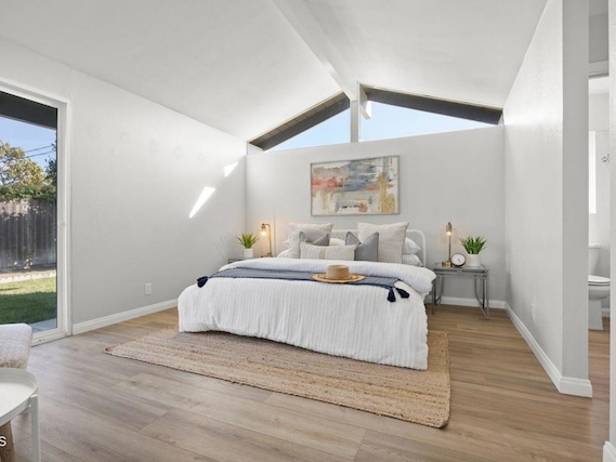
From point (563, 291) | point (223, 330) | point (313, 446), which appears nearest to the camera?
point (313, 446)

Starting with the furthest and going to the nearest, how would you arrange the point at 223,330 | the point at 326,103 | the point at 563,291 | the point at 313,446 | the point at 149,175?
the point at 326,103 > the point at 149,175 > the point at 223,330 > the point at 563,291 > the point at 313,446

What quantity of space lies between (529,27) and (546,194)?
4.58ft

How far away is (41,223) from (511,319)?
4763 mm

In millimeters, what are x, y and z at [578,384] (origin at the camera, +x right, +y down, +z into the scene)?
(1592, 905, 1953)

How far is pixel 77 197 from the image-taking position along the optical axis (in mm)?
3199

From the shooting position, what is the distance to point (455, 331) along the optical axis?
10.4ft

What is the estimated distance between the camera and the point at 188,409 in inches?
72.6

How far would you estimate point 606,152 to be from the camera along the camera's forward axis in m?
3.85

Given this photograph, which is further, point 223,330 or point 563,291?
point 223,330

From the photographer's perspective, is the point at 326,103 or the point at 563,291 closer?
the point at 563,291

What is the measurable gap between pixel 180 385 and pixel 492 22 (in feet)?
11.8

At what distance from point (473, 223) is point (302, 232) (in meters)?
2.17

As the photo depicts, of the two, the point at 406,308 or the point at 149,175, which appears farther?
the point at 149,175

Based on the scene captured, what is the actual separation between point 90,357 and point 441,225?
403 centimetres

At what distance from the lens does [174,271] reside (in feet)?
14.1

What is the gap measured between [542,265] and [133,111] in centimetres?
423

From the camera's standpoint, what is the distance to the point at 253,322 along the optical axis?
2.85 meters

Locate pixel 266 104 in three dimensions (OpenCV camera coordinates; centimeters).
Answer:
(-60, -185, 482)

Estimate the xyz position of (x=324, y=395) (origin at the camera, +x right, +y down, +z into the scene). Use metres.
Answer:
(0.10, 0.98, 1.97)

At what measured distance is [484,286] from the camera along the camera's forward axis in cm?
373

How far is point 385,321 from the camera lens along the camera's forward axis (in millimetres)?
2415

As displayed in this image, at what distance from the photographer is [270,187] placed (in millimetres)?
5418
